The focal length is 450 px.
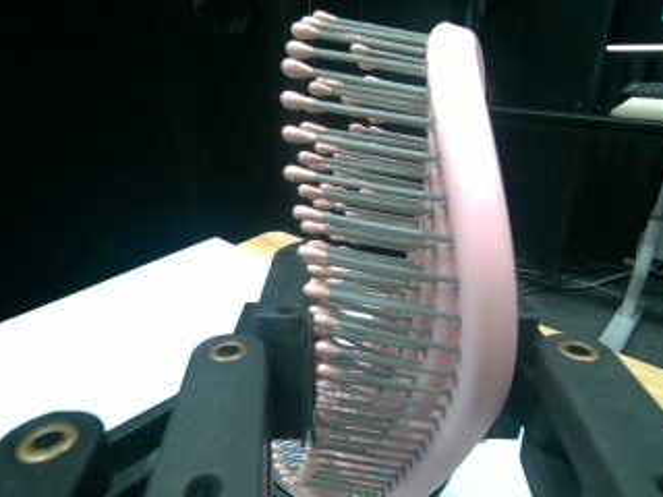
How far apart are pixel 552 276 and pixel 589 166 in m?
0.416

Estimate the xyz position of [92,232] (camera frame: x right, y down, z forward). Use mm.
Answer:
(-606, -39, 1145)

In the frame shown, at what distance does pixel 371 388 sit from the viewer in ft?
0.278

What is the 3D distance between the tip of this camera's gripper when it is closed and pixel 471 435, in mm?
47

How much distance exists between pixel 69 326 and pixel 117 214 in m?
0.833

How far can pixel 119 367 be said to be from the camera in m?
0.370

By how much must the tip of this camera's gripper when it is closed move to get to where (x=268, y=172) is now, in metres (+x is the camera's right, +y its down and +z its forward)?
(-0.216, -0.254, 1.366)

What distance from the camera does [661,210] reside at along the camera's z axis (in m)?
1.301

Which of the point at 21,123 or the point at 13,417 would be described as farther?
the point at 21,123

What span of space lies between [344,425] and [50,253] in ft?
3.945

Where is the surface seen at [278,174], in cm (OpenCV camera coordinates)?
(-17.5, -24.4, 150.2)

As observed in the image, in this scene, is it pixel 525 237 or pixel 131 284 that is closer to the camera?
pixel 131 284

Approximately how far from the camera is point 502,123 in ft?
3.247

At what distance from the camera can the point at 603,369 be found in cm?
6.9

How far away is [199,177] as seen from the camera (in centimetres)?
131.8

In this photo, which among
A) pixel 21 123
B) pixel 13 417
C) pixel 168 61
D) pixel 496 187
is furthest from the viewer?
pixel 168 61

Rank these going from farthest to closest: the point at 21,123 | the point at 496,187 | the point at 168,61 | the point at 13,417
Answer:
the point at 168,61 > the point at 21,123 > the point at 13,417 > the point at 496,187

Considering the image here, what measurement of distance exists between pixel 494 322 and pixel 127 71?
4.040 feet

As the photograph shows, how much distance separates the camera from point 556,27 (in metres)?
1.387

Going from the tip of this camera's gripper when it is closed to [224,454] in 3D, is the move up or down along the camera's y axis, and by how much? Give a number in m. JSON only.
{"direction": "down", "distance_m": 0.017}

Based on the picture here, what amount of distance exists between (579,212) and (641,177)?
0.225 meters

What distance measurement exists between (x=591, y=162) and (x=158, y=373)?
1526mm

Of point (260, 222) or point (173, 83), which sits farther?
point (260, 222)

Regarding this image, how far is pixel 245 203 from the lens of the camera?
57.35 inches

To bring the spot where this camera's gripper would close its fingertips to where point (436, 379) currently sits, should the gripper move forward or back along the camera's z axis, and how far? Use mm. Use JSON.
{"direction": "back", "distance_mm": 36}

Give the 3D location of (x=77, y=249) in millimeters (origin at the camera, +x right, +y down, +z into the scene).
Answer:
(-634, 3, 1128)

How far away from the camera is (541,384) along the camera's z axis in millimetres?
72
